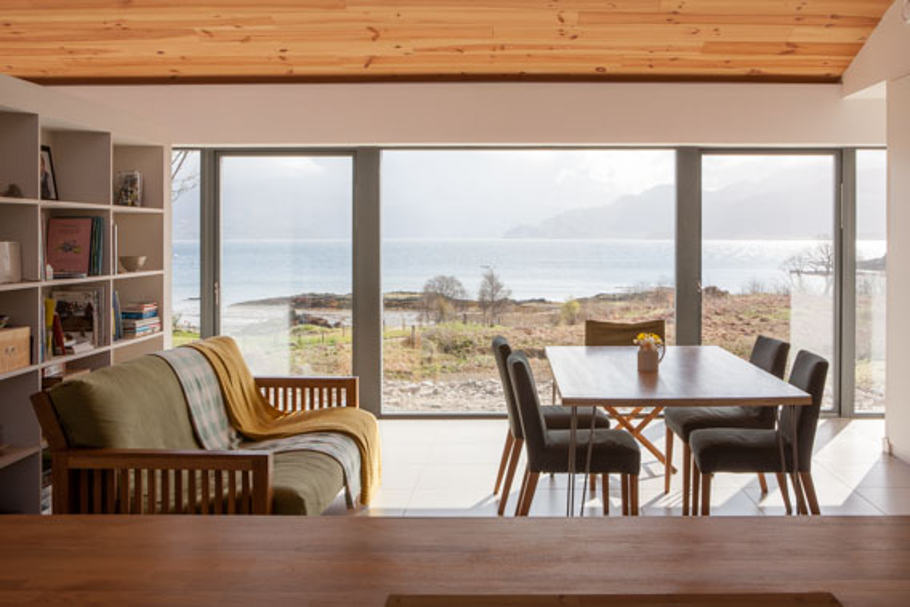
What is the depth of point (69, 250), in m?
4.09
